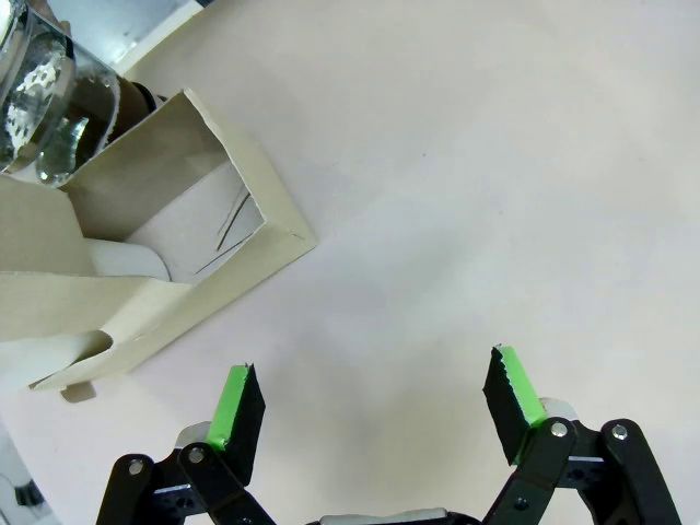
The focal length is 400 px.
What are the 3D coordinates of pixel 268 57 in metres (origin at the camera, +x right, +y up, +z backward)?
(-0.060, 0.156, -0.261)

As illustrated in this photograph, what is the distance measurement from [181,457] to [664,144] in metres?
0.330

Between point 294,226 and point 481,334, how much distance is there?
127mm

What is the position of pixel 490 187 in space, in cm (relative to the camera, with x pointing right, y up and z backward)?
(8.7, 5.0, -23.3)

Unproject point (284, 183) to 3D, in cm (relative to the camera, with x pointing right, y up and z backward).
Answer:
(-4.2, 5.5, -25.3)

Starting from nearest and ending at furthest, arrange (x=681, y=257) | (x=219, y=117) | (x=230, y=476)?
(x=230, y=476), (x=219, y=117), (x=681, y=257)

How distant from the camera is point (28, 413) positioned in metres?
0.282

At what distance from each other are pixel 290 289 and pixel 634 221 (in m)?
0.234

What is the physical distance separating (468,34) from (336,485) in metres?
0.323

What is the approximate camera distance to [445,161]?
23.8 cm

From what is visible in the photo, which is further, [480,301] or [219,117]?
[480,301]

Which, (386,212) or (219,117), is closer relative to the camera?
(219,117)

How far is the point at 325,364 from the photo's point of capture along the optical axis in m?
0.241

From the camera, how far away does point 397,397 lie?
233 mm

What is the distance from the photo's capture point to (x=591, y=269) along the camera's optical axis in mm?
219

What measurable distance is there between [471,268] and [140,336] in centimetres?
20.0

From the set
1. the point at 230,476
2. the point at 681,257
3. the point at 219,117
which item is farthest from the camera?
the point at 681,257

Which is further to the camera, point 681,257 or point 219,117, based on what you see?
point 681,257

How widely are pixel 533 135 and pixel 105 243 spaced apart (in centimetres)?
27.9

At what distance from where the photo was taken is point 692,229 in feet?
0.679

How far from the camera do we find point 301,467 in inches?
9.40

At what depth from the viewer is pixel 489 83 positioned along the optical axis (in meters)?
0.236

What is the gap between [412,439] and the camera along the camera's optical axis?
230 mm
